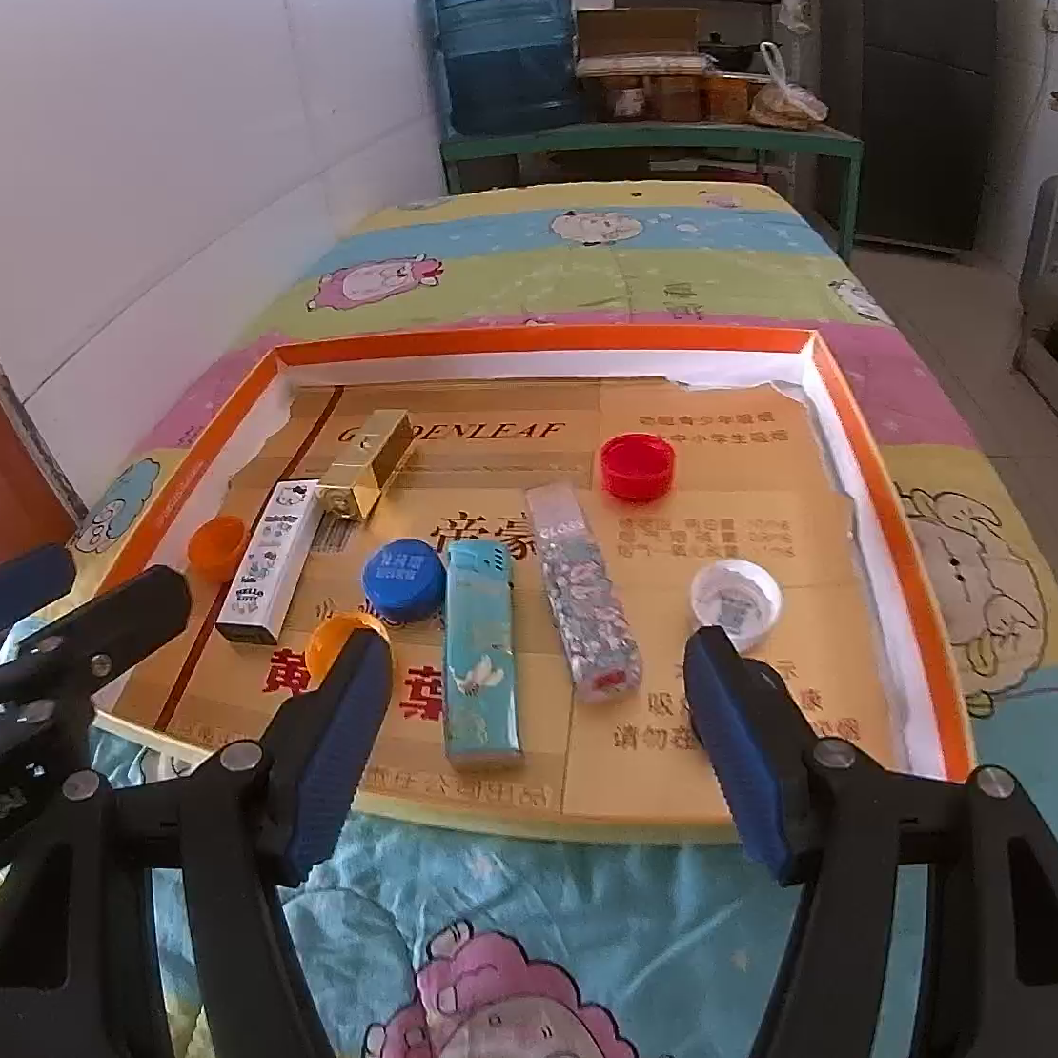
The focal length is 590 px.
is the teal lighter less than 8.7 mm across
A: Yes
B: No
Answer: B
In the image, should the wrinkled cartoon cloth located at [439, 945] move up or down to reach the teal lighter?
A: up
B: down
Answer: A
